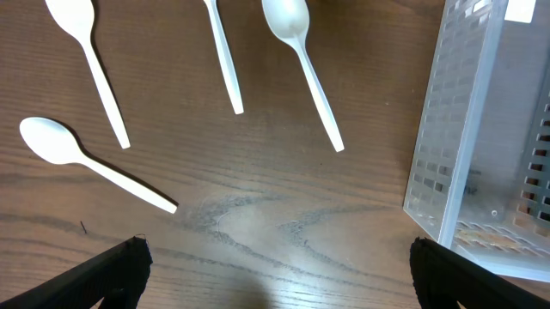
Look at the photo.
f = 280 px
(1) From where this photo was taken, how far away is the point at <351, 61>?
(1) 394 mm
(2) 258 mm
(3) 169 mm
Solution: (2) 258 mm
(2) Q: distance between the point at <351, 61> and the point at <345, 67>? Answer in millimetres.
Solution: 8 mm.
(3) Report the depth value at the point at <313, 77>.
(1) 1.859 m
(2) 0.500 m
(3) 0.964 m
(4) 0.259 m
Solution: (4) 0.259 m
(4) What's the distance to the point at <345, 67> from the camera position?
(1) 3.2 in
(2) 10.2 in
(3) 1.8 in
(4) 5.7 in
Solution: (2) 10.2 in
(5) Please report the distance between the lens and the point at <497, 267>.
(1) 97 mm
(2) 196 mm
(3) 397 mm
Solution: (2) 196 mm
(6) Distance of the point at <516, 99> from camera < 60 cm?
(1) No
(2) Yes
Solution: (2) Yes
